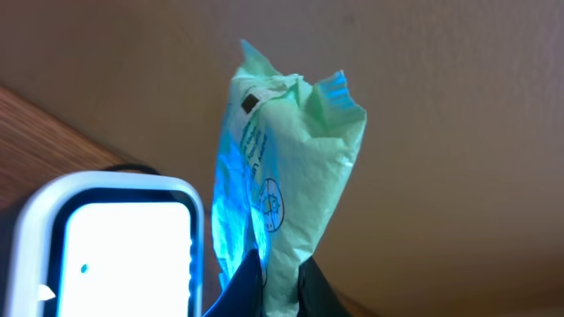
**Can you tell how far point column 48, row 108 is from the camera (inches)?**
Roughly 7.8 in.

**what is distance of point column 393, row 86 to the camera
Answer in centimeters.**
17.9 cm, roughly.

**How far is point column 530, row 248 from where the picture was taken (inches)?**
That's 13.5 in.

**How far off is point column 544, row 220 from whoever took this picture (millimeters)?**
Point column 544, row 220 sits about 296 mm away.

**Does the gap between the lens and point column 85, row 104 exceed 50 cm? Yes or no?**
No.

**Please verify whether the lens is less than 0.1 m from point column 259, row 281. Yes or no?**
Yes.

